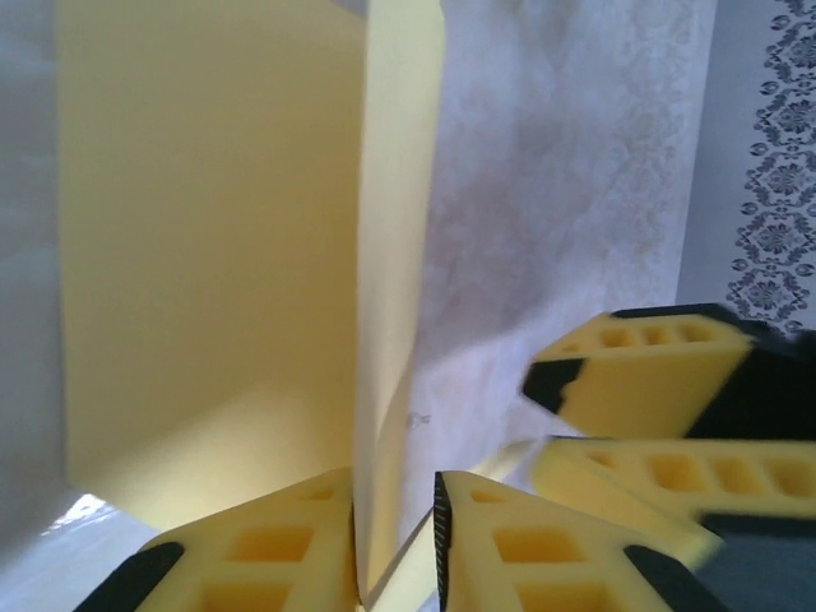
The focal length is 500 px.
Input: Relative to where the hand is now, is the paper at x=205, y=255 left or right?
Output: Left
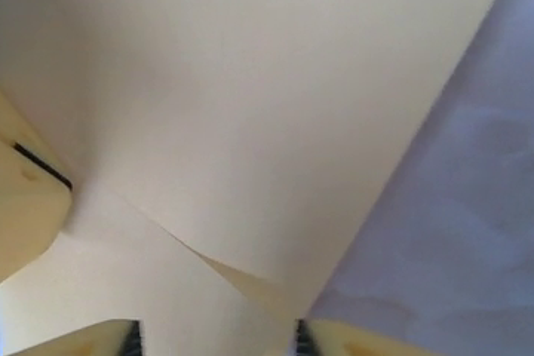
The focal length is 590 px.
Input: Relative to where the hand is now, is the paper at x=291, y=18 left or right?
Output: Right
